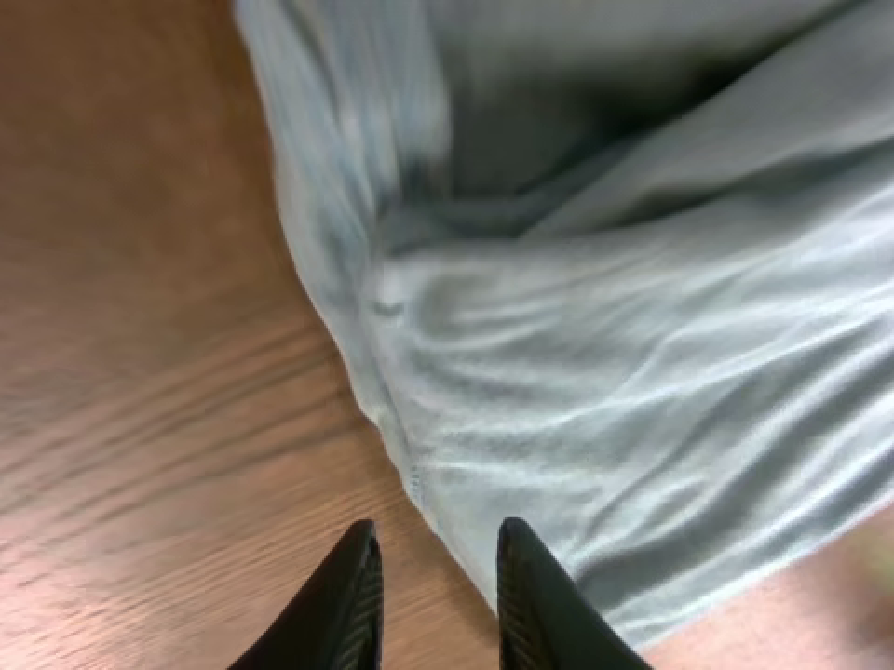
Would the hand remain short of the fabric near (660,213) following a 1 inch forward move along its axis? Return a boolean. true
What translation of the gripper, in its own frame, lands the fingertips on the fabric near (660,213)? right: 4 centimeters, up: 4 centimeters and forward: 4 centimeters
